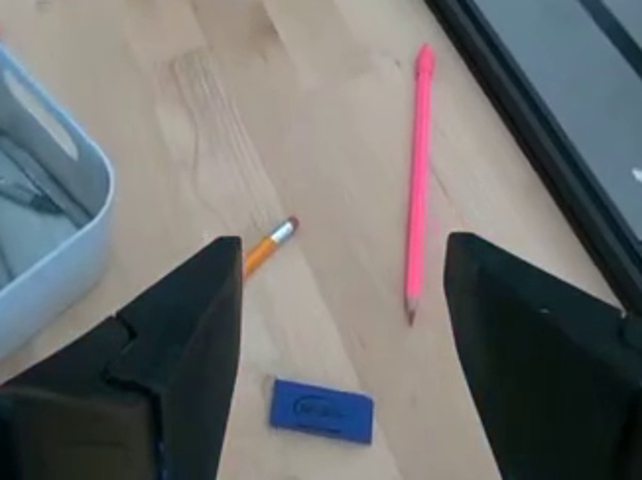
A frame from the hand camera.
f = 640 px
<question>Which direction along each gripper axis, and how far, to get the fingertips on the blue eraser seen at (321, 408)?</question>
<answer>0.9 cm to the right, 16.2 cm down, 14.0 cm forward</answer>
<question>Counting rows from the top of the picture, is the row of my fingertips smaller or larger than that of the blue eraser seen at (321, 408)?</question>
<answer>smaller</answer>
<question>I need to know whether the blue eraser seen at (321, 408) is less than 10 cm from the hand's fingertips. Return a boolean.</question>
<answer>false</answer>
